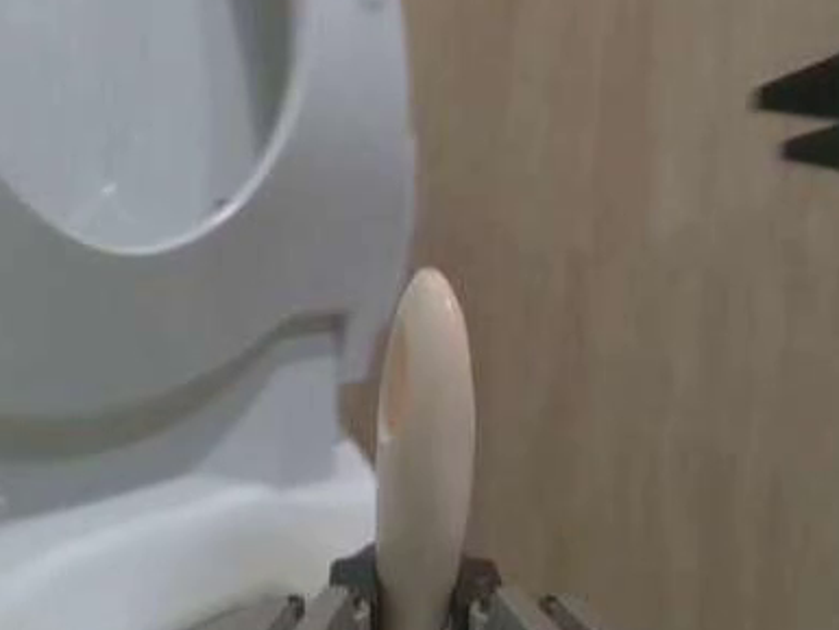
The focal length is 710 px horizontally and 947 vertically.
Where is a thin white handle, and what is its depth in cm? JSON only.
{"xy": [419, 461], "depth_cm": 17.0}
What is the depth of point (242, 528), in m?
0.421
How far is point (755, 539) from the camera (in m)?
0.644
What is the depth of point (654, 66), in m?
0.664
